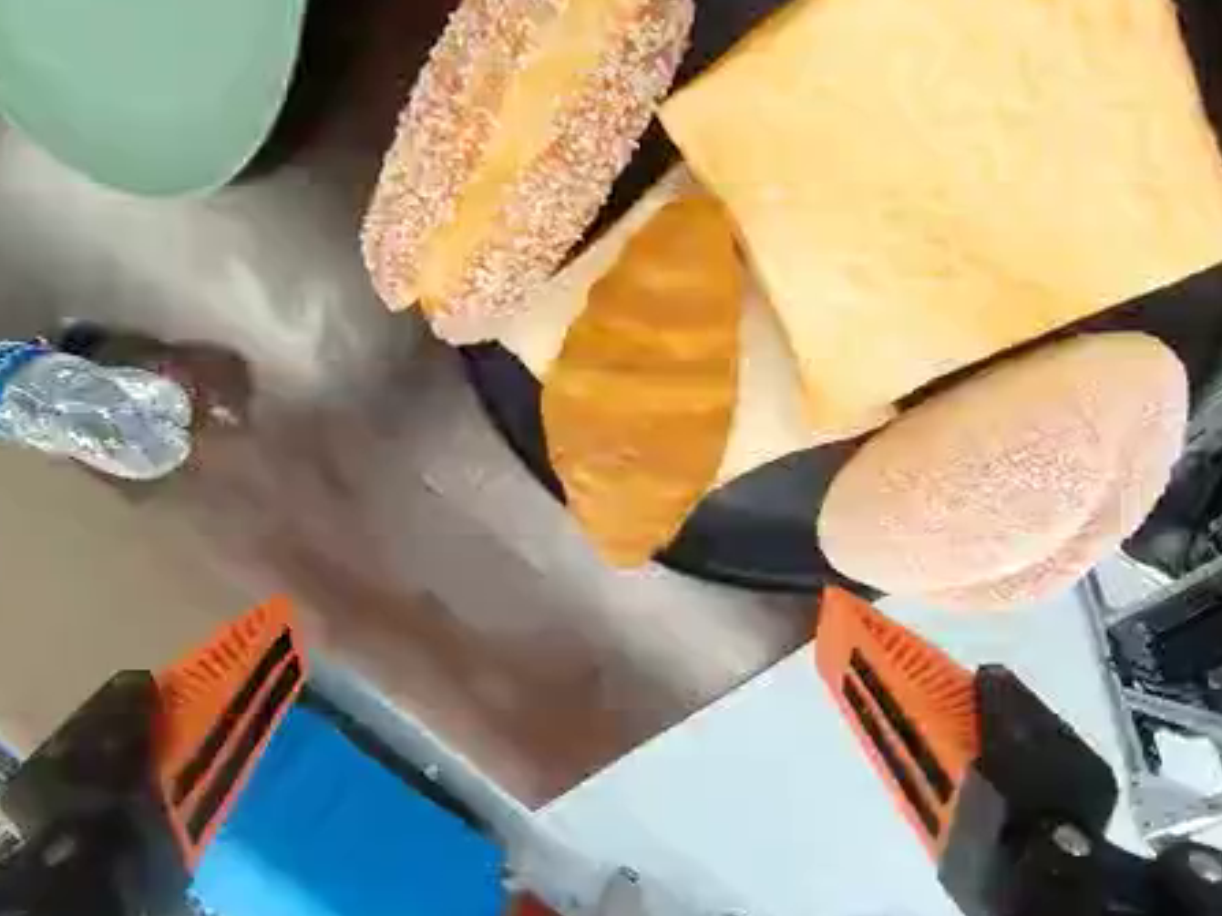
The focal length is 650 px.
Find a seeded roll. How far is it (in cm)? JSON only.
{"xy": [528, 121], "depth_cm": 17.3}
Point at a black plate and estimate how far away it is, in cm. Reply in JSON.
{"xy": [753, 553], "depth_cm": 27.8}
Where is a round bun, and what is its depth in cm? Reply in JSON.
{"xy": [1007, 474], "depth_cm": 17.3}
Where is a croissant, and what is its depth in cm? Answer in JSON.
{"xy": [649, 384], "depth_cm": 20.1}
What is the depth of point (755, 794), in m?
1.583
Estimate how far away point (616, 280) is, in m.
0.202
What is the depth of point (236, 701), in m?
0.144
